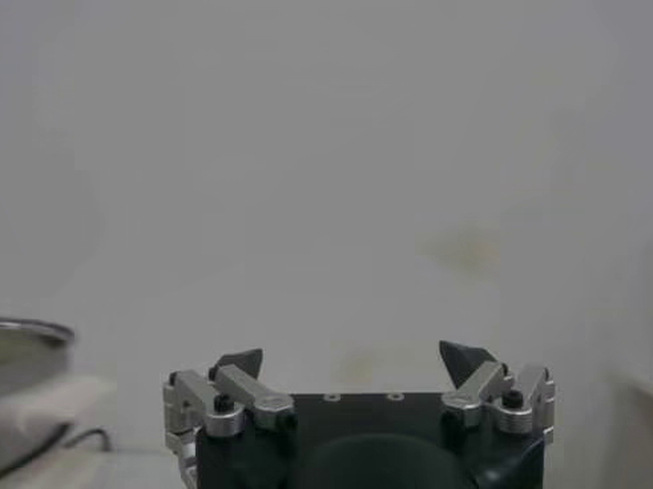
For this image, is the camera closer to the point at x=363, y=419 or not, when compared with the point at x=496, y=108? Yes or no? Yes
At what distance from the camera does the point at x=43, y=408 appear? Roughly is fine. Along the camera's viewing axis, the point at x=43, y=408 is 11 in out.
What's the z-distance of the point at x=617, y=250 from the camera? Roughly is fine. The camera depth at the point at x=617, y=250 is 25 in.
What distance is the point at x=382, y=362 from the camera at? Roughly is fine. The point at x=382, y=362 has a depth from the camera of 25 in.
